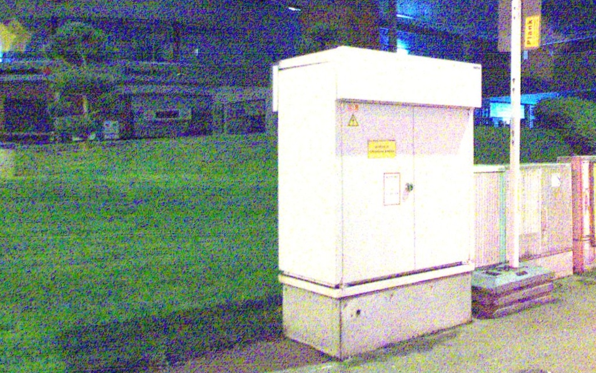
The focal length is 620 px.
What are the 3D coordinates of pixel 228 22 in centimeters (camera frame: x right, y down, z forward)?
(-558, -1307, 5225)

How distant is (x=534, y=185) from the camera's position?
561 cm

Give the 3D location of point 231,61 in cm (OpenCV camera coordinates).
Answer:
(-531, -1002, 5263)

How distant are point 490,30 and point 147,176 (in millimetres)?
49203

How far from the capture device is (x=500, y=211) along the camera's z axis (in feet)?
17.5

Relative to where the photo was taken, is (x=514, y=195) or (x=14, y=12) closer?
(x=514, y=195)

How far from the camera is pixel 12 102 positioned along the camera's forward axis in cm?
6206

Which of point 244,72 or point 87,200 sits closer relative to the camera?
point 87,200

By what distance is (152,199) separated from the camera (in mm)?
7522

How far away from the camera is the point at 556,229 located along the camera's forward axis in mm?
5840

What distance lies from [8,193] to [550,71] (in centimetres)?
4578

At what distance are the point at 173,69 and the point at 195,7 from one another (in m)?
5.10

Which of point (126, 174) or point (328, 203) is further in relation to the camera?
point (126, 174)

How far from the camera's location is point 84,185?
7.62m

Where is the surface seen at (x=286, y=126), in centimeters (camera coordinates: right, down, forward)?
(-7, -40, 435)

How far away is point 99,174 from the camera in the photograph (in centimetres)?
866

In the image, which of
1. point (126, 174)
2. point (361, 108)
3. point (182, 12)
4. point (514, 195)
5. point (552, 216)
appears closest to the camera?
point (361, 108)

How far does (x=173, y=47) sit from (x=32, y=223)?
153 feet

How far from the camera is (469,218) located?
5.12m

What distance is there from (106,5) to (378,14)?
829 inches

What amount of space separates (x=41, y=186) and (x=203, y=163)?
359 centimetres

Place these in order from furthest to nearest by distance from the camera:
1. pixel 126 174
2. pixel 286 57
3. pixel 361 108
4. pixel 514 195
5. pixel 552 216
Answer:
pixel 126 174, pixel 552 216, pixel 514 195, pixel 286 57, pixel 361 108

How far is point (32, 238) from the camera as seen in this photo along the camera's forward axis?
585 centimetres
